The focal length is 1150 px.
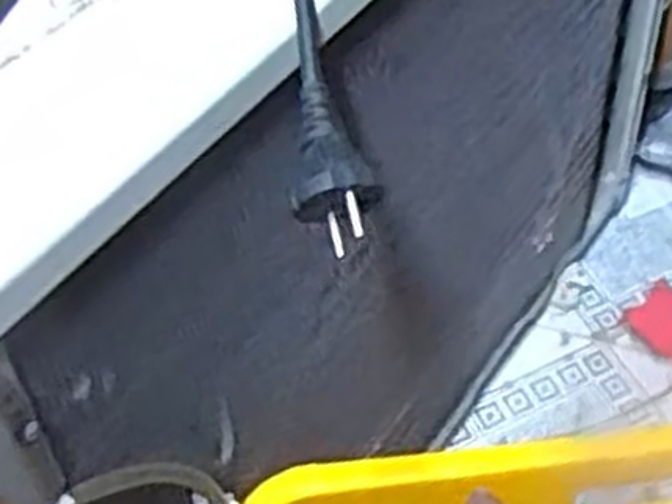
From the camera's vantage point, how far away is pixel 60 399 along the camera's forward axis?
0.444 m

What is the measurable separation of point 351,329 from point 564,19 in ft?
0.824

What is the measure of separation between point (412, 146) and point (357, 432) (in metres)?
0.219

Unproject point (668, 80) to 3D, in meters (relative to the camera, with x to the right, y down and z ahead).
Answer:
(0.324, -0.166, 1.088)

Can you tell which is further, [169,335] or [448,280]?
[448,280]

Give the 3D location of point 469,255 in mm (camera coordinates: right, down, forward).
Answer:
(92, 3, 783)

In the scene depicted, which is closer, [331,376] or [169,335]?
[169,335]

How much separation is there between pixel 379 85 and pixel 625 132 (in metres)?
0.531

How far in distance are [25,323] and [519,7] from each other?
0.373m

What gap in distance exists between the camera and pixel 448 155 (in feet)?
2.188

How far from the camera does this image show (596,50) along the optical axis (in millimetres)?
819

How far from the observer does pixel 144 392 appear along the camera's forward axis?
49.8 cm

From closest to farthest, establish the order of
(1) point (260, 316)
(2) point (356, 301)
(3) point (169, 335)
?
(3) point (169, 335)
(1) point (260, 316)
(2) point (356, 301)

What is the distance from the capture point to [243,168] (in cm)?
47.0

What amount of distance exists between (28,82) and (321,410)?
0.305 m

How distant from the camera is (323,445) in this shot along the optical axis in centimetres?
70.1

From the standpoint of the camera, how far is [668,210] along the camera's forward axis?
1086mm

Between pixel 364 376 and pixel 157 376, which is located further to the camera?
pixel 364 376

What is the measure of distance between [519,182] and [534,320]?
0.226 m

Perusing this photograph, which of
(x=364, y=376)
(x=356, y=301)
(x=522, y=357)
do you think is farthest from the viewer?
(x=522, y=357)

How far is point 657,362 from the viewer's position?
97.3 centimetres

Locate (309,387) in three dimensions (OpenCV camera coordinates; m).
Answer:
(-0.014, 0.075, 0.649)

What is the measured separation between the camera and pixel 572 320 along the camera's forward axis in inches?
39.50
